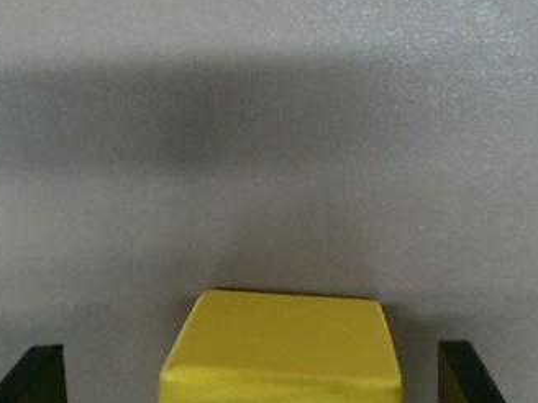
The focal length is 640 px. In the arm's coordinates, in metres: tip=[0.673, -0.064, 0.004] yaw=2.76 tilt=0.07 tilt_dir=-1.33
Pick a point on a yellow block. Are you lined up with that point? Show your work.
Yellow block: pixel (281, 387)
Going straight down, the gripper lands at: (252, 354)
Gap right in the image ≈ 0.009 m
Gap up in the image ≈ 0.009 m, after correcting for the viewing angle (in raw pixels, the point is below the landing spot)
Image right, in the arm's axes = (cos(yaw), sin(yaw)) = (cos(2.76), sin(2.76)) = (-0.928, 0.372)
Image up, in the arm's axes = (-sin(yaw), cos(yaw)) = (-0.372, -0.928)
Move = gap right × image right + gap up × image up = 0.009 × (-0.928, 0.372) + 0.009 × (-0.372, -0.928) = (-0.012, -0.005) m
New position = tip + move = (0.673, -0.064) + (-0.012, -0.005) = (0.661, -0.069) m
Length of the move = √((-0.012)² + (-0.005)²) = 0.013 m
Lined up (within 0.02 m)? 0.013 < 0.02, so yes
